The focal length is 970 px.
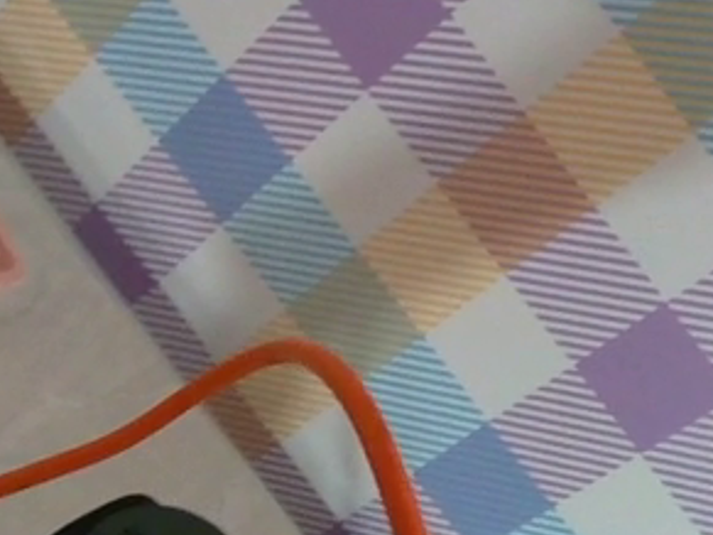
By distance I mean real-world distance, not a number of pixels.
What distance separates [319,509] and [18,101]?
440mm

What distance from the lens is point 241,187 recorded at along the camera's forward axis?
2.666ft

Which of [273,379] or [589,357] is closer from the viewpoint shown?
[589,357]

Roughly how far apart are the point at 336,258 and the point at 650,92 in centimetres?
28.0

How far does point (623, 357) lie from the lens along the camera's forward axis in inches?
28.01

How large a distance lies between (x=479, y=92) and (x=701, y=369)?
0.26m

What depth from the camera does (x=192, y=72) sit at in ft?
2.65

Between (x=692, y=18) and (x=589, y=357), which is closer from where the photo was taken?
(x=692, y=18)

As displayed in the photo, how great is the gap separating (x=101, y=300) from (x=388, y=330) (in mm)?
226

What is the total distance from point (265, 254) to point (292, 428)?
15.3 cm

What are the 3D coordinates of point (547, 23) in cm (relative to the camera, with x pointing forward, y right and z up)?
(68.1, 13.6, 17.2)

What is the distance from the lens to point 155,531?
0.987ft

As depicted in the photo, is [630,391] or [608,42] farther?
[630,391]

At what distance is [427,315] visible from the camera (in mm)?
770

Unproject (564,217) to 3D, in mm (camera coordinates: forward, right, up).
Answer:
(707, 155, 37)

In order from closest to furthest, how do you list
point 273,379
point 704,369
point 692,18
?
point 692,18 < point 704,369 < point 273,379

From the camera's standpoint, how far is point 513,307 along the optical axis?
29.07 inches

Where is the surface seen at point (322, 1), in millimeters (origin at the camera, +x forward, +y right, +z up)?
(750, -24, 200)

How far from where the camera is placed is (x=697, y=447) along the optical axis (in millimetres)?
704

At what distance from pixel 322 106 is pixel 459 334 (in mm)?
208

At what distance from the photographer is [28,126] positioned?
883mm

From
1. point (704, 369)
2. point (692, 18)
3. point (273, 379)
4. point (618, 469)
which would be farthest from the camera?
point (273, 379)

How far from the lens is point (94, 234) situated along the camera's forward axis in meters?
0.88
